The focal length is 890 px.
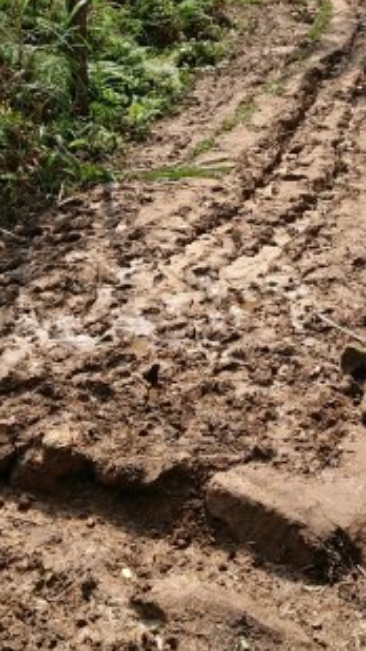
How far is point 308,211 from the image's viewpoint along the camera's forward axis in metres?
4.30

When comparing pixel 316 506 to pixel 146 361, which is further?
pixel 146 361

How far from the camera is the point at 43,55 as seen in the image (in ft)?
15.6

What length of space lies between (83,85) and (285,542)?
139 inches

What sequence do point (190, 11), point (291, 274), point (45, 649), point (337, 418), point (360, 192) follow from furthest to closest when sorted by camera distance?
point (190, 11), point (360, 192), point (291, 274), point (337, 418), point (45, 649)

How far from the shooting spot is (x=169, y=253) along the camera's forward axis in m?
3.86

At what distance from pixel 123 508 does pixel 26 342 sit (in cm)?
89

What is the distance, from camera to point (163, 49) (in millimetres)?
6883

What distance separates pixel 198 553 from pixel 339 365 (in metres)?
0.96

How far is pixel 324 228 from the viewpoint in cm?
411

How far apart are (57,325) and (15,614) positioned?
129 centimetres

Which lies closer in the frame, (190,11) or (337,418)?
(337,418)

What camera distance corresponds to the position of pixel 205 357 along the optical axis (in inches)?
125

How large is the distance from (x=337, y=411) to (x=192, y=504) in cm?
62

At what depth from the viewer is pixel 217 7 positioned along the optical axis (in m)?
7.88

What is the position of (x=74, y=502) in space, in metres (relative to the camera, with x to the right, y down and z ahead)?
(-0.32, 0.52, 2.68)

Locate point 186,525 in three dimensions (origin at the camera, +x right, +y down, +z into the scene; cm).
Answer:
(1, 57, 257)

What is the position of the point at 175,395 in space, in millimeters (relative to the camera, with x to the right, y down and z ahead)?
(-24, 228, 2977)

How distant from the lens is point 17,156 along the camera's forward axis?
173 inches

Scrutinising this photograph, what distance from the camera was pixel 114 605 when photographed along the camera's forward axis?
235cm

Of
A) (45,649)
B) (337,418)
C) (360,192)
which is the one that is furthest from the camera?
(360,192)

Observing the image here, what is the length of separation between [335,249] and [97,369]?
1367mm
